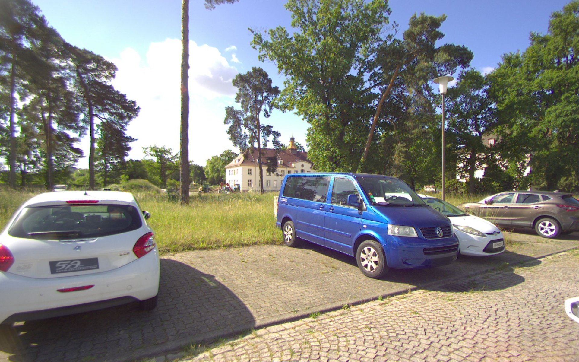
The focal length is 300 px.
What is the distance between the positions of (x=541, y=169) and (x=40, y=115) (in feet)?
234

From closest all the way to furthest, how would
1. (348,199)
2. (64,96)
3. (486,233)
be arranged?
(348,199)
(486,233)
(64,96)

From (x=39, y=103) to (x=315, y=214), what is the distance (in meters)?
47.1

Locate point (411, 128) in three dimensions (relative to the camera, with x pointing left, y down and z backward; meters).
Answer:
(-13.34, -5.86, -33.04)

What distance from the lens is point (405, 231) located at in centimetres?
523

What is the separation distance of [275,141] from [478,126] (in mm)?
30902

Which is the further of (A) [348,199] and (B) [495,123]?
(B) [495,123]

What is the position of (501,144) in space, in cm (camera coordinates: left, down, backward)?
(-2687, -481, -3805)

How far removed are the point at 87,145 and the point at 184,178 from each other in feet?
104

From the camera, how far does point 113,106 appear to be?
4207 cm

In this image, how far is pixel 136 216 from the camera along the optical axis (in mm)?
3786

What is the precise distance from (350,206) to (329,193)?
0.75 metres

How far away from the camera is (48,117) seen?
3689 centimetres

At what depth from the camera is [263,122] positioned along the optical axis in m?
52.5

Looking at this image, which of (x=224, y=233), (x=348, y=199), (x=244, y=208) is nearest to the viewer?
(x=348, y=199)

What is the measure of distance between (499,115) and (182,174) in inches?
1512

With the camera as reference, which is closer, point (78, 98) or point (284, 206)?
point (284, 206)

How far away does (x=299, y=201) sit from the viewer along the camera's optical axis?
24.6ft

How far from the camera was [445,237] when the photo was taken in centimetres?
542

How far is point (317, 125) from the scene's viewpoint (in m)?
37.7

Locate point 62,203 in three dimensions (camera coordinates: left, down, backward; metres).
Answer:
(2.62, 0.22, -3.41)

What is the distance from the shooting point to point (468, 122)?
40540 mm

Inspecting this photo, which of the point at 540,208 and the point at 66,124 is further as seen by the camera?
the point at 66,124
